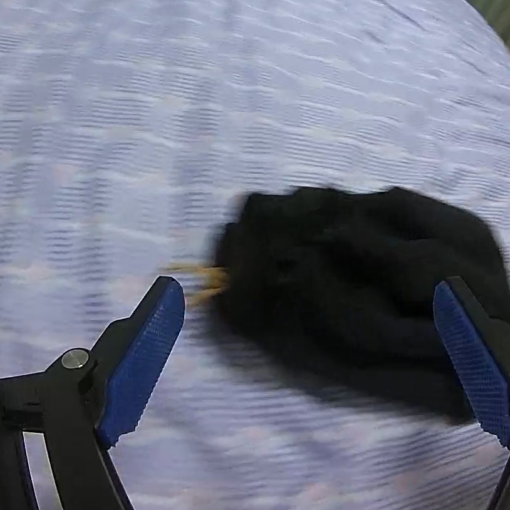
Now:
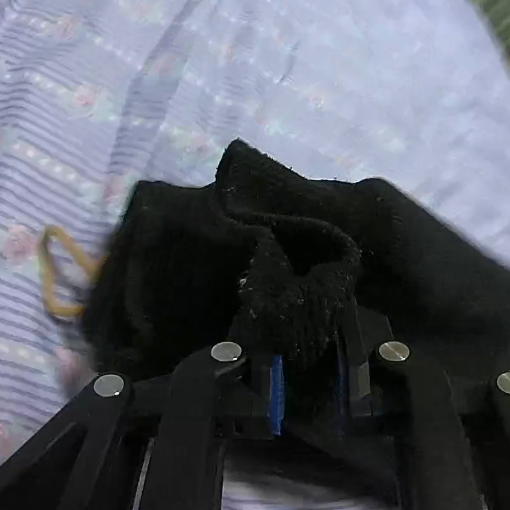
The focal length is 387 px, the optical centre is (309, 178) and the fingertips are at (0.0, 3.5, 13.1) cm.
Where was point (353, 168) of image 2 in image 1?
[366, 180]
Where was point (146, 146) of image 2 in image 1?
[204, 204]
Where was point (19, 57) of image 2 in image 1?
[90, 160]
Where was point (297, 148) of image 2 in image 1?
[316, 176]
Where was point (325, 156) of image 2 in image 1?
[341, 177]
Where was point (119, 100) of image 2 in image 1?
[174, 176]
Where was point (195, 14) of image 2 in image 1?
[213, 93]
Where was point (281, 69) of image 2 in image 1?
[291, 119]
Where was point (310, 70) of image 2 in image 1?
[315, 112]
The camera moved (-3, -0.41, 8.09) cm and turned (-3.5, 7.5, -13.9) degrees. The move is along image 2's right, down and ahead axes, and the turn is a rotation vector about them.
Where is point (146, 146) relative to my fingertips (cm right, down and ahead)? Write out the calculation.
Same point in image 1: (204, 204)
Lens distortion: too large to triangulate
Depth ≈ 21.6 cm
Right of the camera ≈ -9.7 cm
Down from the camera ≈ -1.9 cm
Offset = (right, down, depth) − fingertips = (-9.7, -1.9, 21.6) − (0.0, 3.5, 13.1) = (-9.7, -5.4, 8.5) cm
Between the fingers? no
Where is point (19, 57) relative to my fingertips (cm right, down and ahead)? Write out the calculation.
Same point in image 1: (90, 160)
Lens distortion: too large to triangulate
Depth ≈ 18.5 cm
Right of the camera ≈ -18.4 cm
Down from the camera ≈ -7.7 cm
Offset = (right, down, depth) − fingertips = (-18.4, -7.7, 18.5) − (0.0, 3.5, 13.1) = (-18.4, -11.2, 5.4) cm
Between the fingers? no
